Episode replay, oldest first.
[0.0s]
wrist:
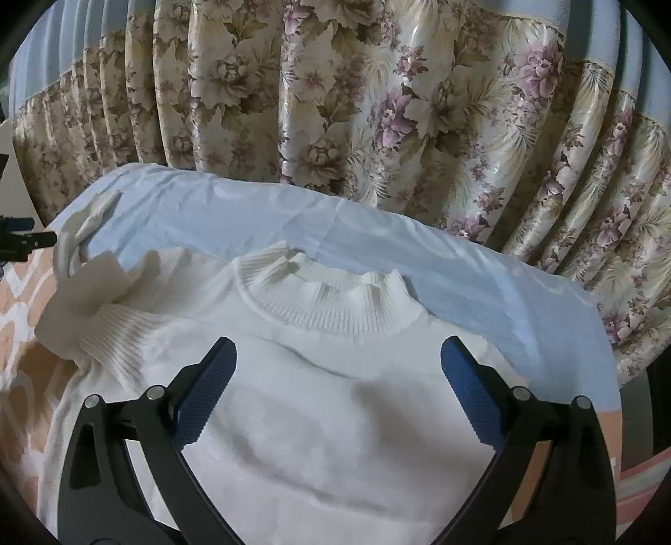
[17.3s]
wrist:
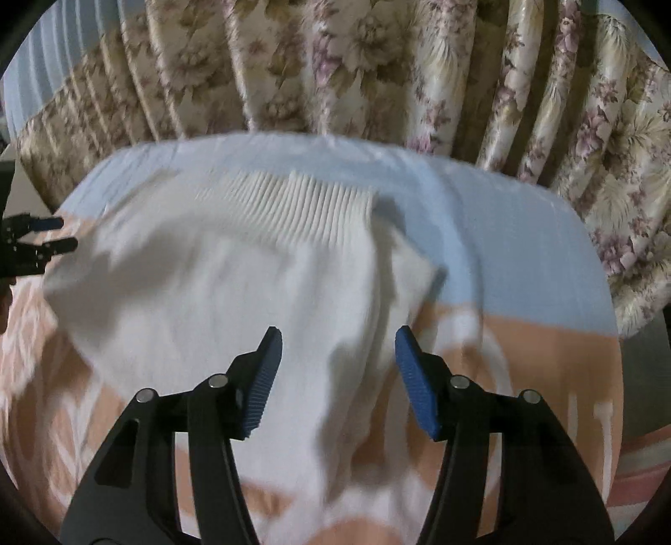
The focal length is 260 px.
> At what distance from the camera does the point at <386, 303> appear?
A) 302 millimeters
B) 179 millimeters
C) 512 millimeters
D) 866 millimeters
B
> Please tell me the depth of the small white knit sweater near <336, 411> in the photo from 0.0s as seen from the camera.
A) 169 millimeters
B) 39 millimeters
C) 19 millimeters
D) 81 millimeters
A
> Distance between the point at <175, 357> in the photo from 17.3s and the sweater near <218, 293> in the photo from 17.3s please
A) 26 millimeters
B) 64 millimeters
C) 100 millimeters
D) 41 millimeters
B
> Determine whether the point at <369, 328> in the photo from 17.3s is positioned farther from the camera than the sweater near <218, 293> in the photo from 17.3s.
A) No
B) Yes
A
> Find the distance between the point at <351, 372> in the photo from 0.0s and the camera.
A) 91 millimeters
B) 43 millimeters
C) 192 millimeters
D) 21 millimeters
C
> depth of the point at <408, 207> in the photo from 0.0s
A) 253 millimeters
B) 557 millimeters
B
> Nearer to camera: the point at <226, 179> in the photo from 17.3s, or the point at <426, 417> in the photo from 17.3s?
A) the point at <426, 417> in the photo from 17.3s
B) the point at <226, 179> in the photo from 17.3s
A
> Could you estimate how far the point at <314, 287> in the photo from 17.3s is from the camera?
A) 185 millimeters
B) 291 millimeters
A
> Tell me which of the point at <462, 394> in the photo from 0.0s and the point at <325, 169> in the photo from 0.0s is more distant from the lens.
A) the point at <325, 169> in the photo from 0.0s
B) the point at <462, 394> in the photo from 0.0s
A
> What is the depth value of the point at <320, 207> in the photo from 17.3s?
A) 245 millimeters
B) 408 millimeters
A
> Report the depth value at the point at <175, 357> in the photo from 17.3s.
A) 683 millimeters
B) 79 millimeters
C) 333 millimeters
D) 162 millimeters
D
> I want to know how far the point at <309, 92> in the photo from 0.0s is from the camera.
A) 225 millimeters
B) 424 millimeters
B
